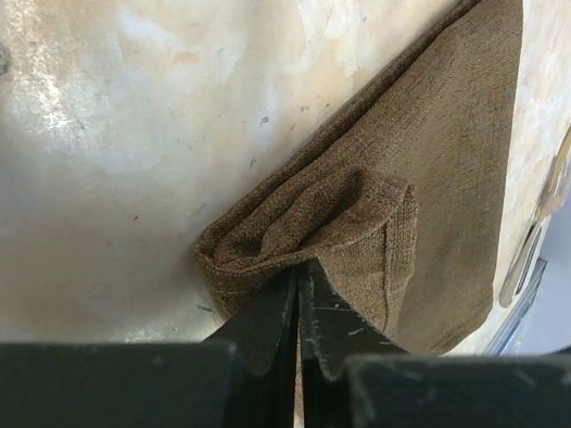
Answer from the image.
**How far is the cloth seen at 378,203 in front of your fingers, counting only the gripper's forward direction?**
0.5 cm

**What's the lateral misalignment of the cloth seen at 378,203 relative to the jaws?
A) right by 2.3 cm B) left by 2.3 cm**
A)

